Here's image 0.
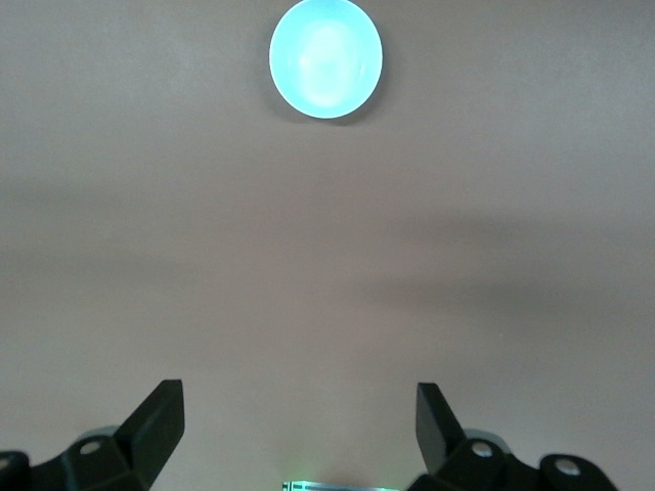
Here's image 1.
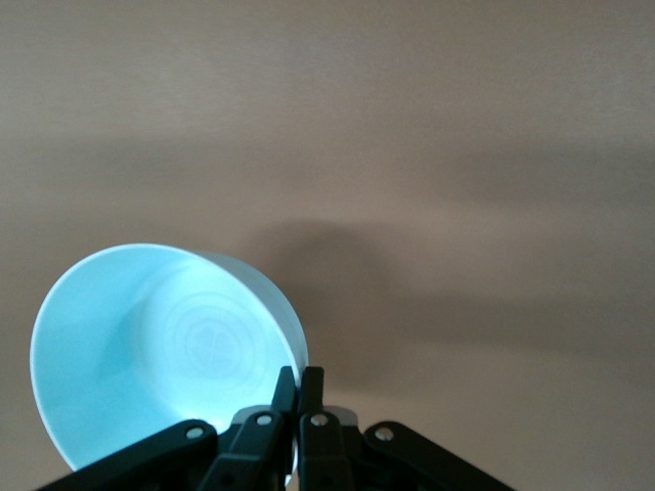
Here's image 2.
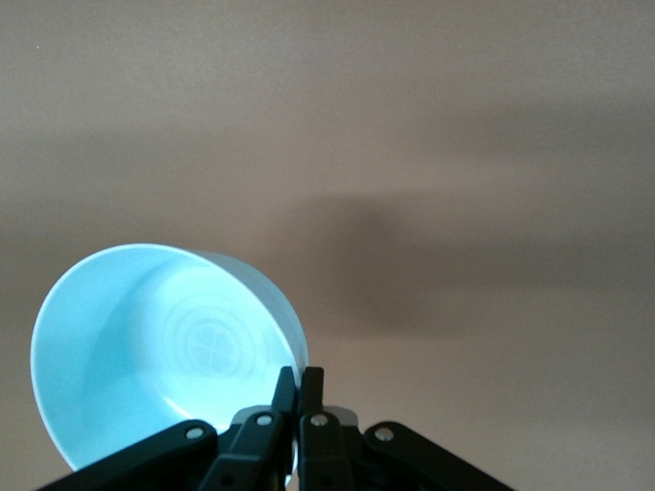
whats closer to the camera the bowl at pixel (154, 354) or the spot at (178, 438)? spot at (178, 438)
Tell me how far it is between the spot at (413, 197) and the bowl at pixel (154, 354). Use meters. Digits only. 0.194
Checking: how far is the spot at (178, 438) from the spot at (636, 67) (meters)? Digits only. 0.311
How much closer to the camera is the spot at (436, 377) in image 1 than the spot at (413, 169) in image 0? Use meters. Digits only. 0.234
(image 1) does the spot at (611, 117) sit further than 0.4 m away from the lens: No.
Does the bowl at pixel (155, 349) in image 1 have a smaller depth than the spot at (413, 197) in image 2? Yes.
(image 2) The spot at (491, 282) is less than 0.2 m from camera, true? No.
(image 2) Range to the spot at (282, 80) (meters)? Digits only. 0.270
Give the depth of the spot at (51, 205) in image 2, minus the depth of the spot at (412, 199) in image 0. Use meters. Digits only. -0.169
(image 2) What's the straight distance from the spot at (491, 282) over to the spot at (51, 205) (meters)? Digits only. 0.361
